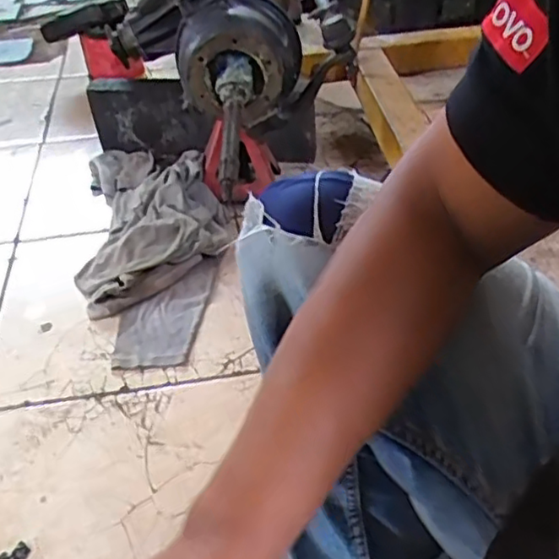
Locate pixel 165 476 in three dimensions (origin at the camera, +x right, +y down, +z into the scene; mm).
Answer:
(-136, 234, 756)

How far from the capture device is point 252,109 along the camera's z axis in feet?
2.928

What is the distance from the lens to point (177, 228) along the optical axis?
1.032 metres

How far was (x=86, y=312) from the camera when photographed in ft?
3.195

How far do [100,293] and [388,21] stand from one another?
77.6 centimetres

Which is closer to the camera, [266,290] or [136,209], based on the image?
[266,290]

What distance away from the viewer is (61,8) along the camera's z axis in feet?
5.512

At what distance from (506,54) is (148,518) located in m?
0.621

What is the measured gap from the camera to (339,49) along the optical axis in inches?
33.20

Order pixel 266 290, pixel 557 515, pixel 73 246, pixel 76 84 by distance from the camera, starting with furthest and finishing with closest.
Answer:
pixel 76 84, pixel 73 246, pixel 266 290, pixel 557 515

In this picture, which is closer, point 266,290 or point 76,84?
point 266,290

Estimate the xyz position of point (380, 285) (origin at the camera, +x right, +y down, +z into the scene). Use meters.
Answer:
(0.053, 0.003, 0.334)

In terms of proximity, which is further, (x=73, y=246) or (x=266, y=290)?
(x=73, y=246)

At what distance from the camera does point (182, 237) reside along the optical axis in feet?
3.349

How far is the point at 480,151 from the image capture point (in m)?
0.299

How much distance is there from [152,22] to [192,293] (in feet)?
1.604

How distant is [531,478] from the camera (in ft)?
1.151

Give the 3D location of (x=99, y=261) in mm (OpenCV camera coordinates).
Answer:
(-298, -30, 1049)

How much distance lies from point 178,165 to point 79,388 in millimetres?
451

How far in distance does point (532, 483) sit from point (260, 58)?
0.655m

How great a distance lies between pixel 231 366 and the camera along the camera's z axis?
88.4 cm

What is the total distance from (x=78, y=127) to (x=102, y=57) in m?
0.196

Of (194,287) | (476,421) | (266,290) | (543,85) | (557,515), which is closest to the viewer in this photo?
(543,85)
